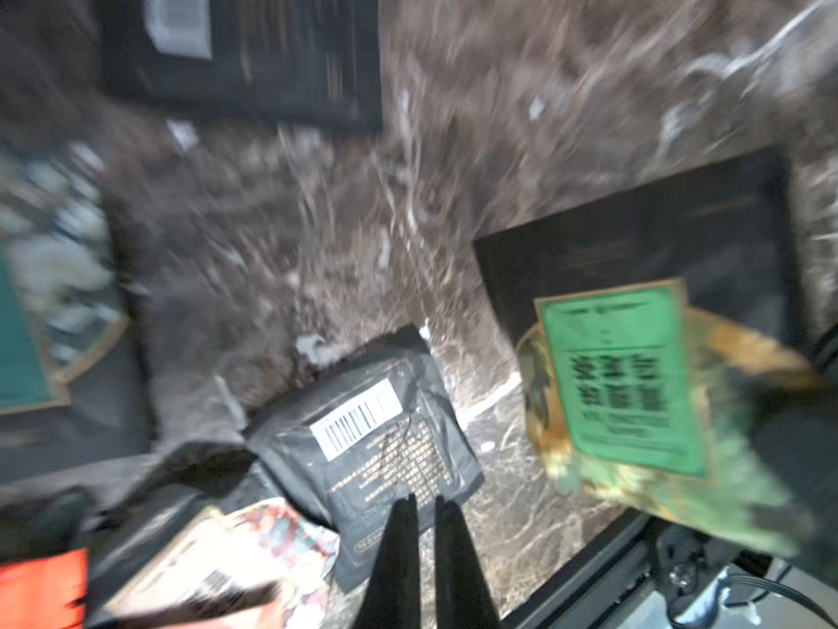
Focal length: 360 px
> Is the creased black tea bag at (372, 441) left or right of the gripper, and by how much? I need it in m. Digits only. Use signs: + is left.
0.029
> What's the z-distance of the creased black tea bag at (372, 441) from the camera? I need it in m. Digits only.
0.159
